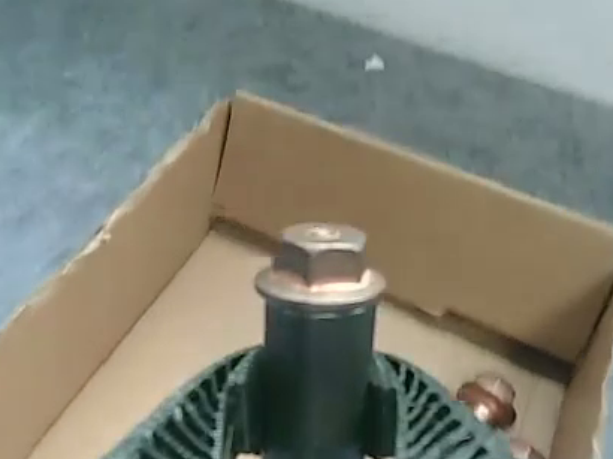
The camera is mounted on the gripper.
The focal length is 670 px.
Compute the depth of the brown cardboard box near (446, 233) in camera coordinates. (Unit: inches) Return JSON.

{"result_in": 9}

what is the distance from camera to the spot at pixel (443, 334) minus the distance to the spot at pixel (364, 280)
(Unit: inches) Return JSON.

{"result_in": 6}

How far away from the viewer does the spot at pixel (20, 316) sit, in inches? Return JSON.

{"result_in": 7}

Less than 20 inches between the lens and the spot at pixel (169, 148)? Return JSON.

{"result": true}

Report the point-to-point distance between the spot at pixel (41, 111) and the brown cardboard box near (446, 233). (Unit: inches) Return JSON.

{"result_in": 8}

